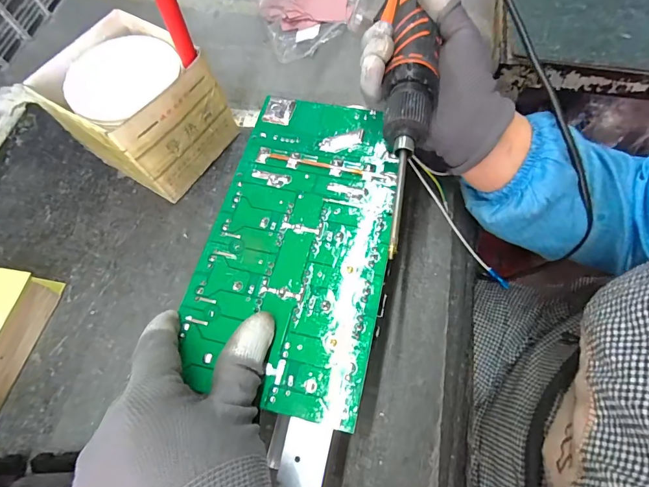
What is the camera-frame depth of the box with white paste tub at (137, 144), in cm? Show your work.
Edge pixels: (71, 42), (213, 162)
Physical size across the view ≈ 17.7 cm
Size in pixels = sqrt((213 - 71)^2 + (162 - 42)^2) = 186 px
Focal length ≈ 390 px
Distance from the camera = focal length * physical size / size in pixels = 390 * 17.7 / 186 = 37.1 cm
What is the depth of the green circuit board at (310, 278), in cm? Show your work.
Edge pixels: (331, 105), (268, 412)
Physical size across the view ≈ 22.0 cm
Size in pixels = sqrt((331 - 268)^2 + (412 - 105)^2) = 313 px
Distance from the camera = focal length * physical size / size in pixels = 390 * 22.0 / 313 = 27.4 cm
